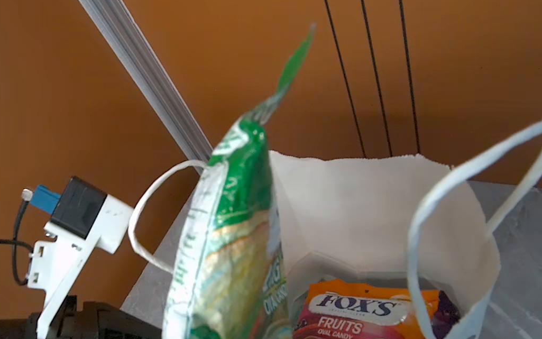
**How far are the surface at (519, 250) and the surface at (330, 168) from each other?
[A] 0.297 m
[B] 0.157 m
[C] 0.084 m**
[A] 0.297 m

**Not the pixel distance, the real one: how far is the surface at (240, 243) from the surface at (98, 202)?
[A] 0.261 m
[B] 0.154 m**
[B] 0.154 m

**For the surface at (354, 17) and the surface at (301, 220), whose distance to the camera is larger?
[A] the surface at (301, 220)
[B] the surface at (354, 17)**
[B] the surface at (354, 17)

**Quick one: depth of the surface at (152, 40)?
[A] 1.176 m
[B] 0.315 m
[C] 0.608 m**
[C] 0.608 m

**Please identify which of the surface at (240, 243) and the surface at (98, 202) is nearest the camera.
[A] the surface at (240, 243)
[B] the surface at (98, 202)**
[A] the surface at (240, 243)

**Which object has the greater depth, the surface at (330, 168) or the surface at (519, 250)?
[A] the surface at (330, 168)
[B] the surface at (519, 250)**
[B] the surface at (519, 250)

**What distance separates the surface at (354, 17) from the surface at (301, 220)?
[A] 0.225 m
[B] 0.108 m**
[A] 0.225 m

